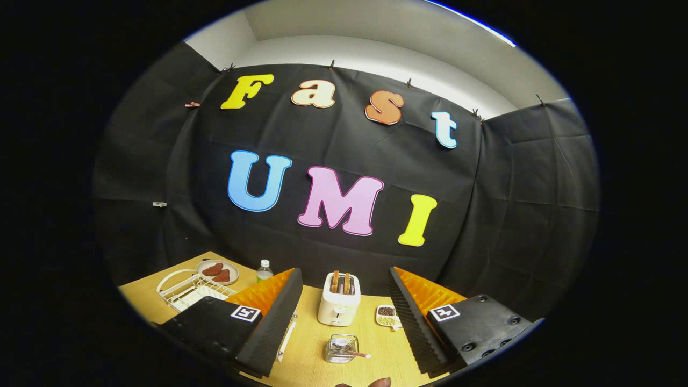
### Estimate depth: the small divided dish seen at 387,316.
Close to 53.2 cm.

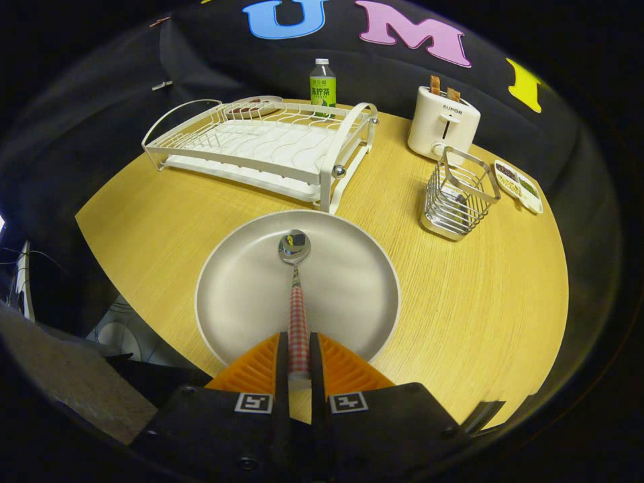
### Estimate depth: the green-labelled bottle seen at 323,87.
Close to 37.7 cm.

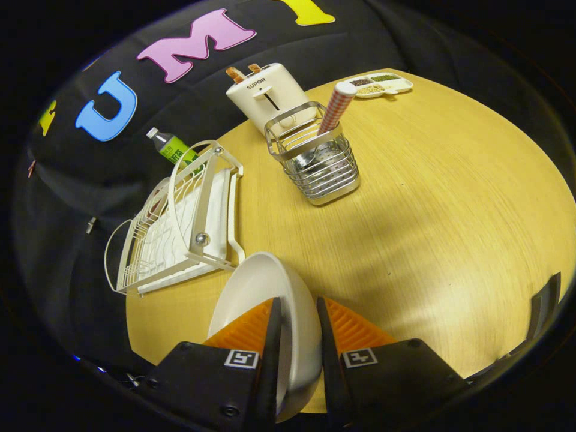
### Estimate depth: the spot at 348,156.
Close to 17.5 cm.

